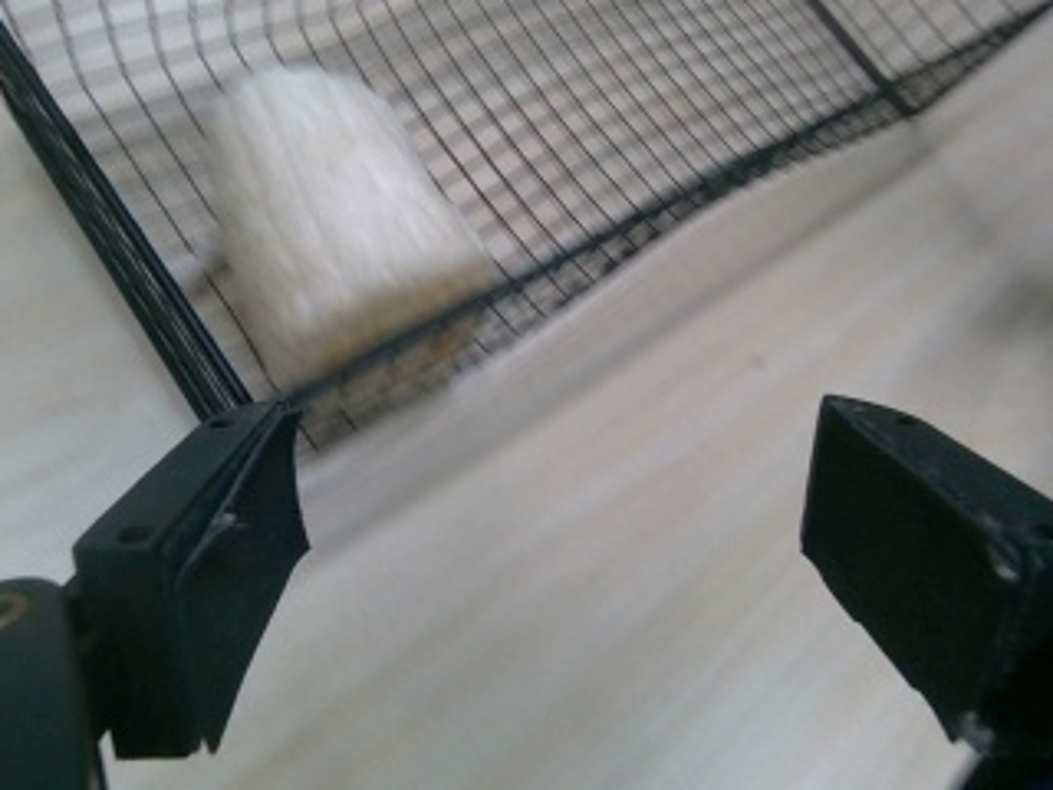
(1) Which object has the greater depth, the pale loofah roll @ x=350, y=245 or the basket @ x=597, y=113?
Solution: the basket
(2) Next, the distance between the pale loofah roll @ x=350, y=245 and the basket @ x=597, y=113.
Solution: approximately 16.5 cm
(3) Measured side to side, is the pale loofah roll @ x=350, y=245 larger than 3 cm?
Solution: yes
